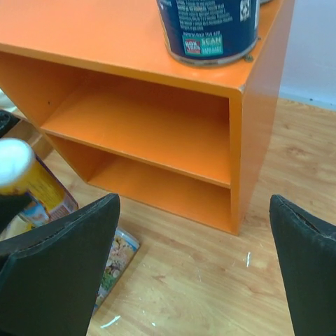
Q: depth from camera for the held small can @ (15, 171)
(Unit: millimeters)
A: 302
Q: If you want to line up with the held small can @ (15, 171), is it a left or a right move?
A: left
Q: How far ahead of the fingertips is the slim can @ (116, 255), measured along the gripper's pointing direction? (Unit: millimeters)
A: 94
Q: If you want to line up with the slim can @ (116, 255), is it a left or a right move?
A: left
